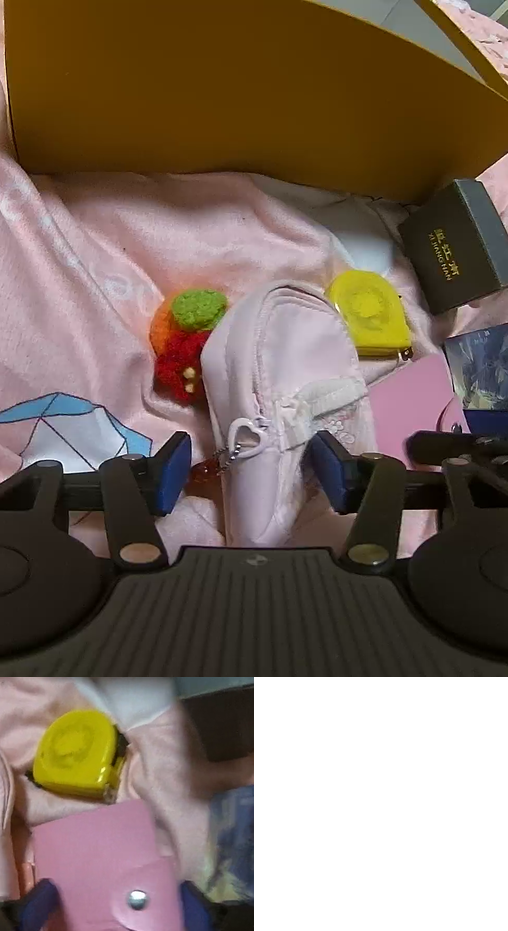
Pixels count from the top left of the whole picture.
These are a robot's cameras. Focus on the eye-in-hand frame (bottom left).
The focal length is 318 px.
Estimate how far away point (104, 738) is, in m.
0.174
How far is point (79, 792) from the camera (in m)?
0.179
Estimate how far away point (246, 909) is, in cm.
8.7
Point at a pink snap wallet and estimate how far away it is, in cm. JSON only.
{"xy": [110, 866], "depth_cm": 15.9}
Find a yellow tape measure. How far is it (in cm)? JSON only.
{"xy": [80, 756], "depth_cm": 17.6}
